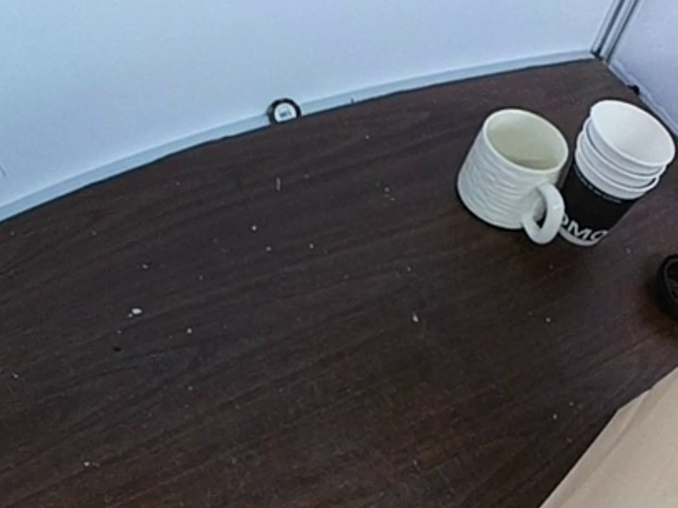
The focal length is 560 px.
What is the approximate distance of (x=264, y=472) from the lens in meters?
0.41

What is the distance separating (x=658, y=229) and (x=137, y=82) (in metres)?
0.61

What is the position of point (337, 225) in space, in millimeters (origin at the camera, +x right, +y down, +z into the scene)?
(-2, -28, 551)

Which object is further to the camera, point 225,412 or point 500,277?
point 500,277

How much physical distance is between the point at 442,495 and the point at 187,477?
20.0 centimetres

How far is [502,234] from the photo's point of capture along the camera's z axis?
1.835 feet

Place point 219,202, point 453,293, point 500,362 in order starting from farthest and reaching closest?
point 219,202, point 453,293, point 500,362

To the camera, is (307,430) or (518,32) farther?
(518,32)

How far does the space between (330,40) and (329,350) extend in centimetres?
36.1

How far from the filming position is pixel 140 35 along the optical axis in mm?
508

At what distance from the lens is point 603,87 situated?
749 millimetres

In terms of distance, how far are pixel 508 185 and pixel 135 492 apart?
16.75 inches

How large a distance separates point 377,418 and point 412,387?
1.63 inches

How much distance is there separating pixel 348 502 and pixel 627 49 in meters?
0.81

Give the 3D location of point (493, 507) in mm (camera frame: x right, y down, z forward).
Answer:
(119, 199, 396)

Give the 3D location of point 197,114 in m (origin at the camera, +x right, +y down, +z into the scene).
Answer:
(-0.163, -0.160, 0.616)

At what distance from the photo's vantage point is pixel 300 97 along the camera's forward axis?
2.196 ft

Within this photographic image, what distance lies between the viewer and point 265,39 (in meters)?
0.58

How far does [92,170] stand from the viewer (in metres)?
0.59

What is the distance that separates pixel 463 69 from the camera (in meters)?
0.74

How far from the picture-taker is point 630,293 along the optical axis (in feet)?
1.73

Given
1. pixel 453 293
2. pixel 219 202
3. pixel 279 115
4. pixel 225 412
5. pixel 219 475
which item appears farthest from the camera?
pixel 279 115

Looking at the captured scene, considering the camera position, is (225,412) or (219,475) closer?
(219,475)
